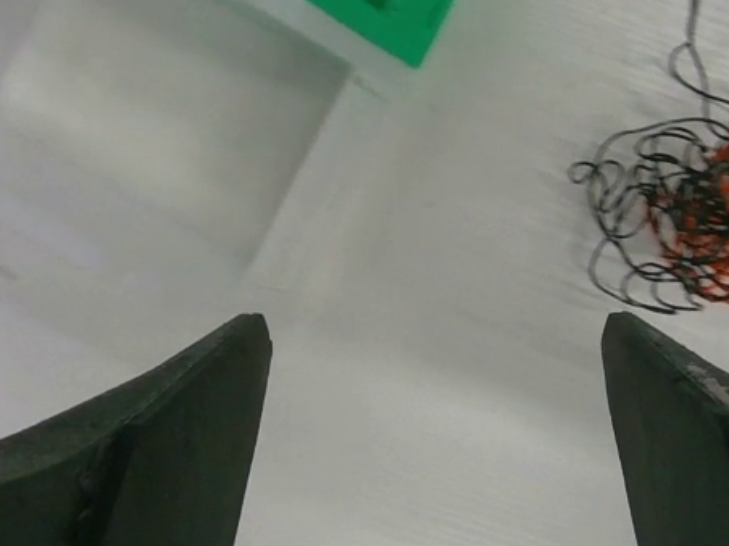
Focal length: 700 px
<question>Depth of the point at (429, 364) from the viewer in meters?</question>
<answer>0.328</answer>
<question>Where along the depth axis is the point at (723, 348), counting from the camera in meters?</question>
<answer>0.307</answer>
<question>What's the distance to the point at (173, 247) from the camera position in meters?</question>
<answer>0.336</answer>
<question>Measure the point at (173, 247) to the point at (358, 318), straight line. Use meters.</question>
<answer>0.092</answer>
